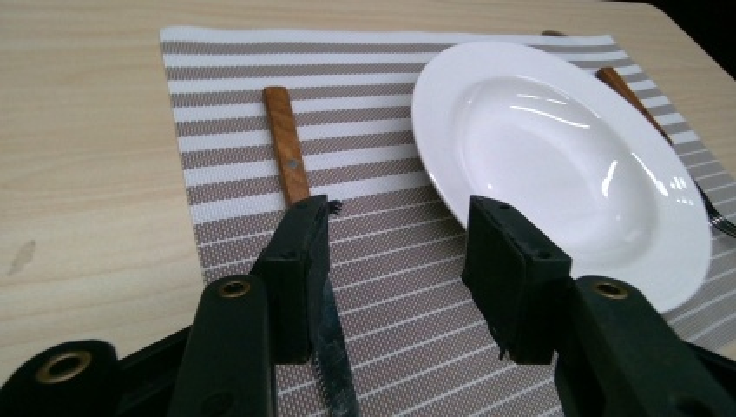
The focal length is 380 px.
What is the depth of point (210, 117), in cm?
22.4
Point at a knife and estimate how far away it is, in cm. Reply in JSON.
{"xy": [330, 360], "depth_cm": 17.0}
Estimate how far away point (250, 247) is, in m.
0.191
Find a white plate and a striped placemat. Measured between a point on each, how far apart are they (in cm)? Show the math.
White plate: pixel (535, 141), depth ≈ 28.0 cm
Striped placemat: pixel (431, 370), depth ≈ 18.4 cm
Gap in the image plane ≈ 16.0 cm
Depth gap = 28.0 − 18.4 = 9.6 cm
Straight-line distance = √(gap in the image plane² + depth gap²) = √(16.0² + 9.6²) = 18.7 cm
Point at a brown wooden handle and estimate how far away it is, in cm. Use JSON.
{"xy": [282, 122], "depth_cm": 22.4}
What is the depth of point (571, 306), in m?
0.071
